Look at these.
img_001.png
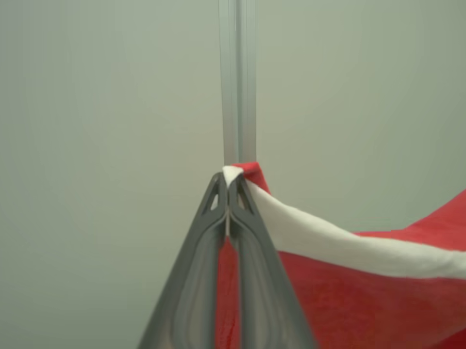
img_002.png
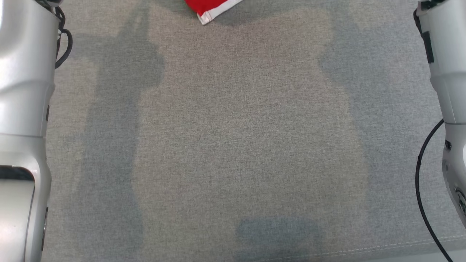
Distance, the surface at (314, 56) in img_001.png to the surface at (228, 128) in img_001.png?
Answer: 238 millimetres
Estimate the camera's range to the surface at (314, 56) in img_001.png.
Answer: 489 millimetres
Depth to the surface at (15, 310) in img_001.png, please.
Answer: 398 millimetres
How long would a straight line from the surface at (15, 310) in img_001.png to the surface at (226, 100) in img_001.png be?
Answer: 546 millimetres
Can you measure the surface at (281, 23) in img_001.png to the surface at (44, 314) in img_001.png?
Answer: 714 millimetres
